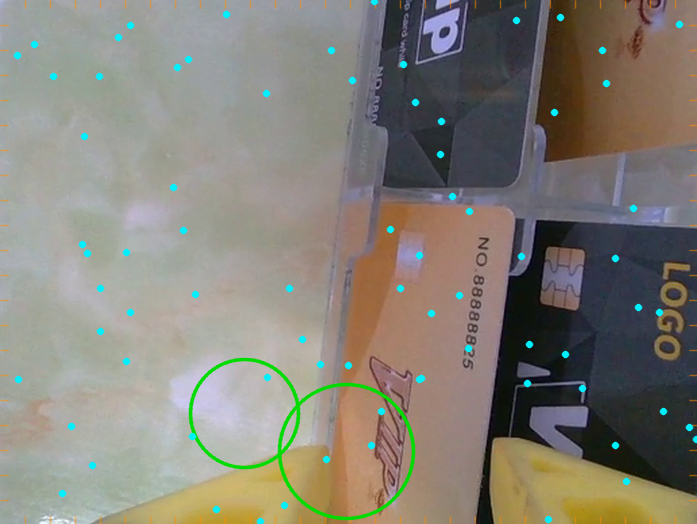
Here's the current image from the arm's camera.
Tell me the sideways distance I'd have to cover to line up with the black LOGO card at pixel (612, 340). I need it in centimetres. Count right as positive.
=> 3.4
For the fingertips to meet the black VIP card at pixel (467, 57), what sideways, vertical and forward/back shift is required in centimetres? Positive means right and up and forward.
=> [1.2, 6.5, 4.4]
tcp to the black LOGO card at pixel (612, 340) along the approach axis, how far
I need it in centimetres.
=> 0.5
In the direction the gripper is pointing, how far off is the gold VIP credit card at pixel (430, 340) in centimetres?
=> 1.8
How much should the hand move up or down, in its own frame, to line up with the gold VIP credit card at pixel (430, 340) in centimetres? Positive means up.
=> 1.4
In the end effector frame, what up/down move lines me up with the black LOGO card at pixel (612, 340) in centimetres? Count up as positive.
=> 2.3
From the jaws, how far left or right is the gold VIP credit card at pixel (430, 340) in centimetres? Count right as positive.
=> 0.4
